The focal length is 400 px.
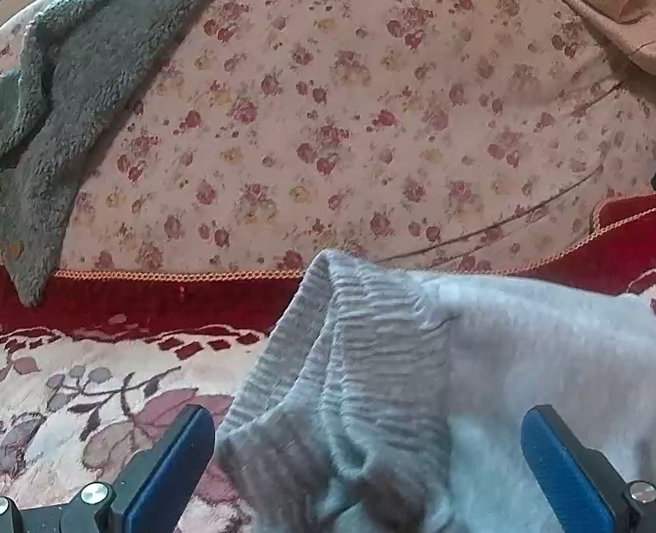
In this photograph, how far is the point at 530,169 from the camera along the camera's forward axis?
0.489 m

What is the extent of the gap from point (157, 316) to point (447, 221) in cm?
38.1

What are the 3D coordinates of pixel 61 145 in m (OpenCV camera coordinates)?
(-0.362, -0.167, 0.430)

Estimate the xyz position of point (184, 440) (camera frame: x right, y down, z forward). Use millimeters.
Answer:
(-39, 45, 92)

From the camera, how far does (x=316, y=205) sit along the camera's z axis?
1.568ft

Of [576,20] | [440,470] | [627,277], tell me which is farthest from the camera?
[576,20]

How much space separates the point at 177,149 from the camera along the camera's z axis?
0.484 m

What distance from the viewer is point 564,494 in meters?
0.071

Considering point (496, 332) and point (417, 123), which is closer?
point (496, 332)

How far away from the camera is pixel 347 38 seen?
0.471 meters

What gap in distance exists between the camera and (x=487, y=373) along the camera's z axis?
15.4 cm

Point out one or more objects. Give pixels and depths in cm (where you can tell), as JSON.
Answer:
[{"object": "grey pants", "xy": [436, 443], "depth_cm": 14.7}, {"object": "floral blanket", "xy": [17, 410]}]

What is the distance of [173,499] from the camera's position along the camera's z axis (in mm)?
79

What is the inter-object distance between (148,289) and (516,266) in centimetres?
48.5

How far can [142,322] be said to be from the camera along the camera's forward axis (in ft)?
1.473

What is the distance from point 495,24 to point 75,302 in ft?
2.311

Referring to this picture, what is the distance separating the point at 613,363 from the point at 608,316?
0.138 feet

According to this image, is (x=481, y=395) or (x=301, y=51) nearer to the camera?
(x=481, y=395)
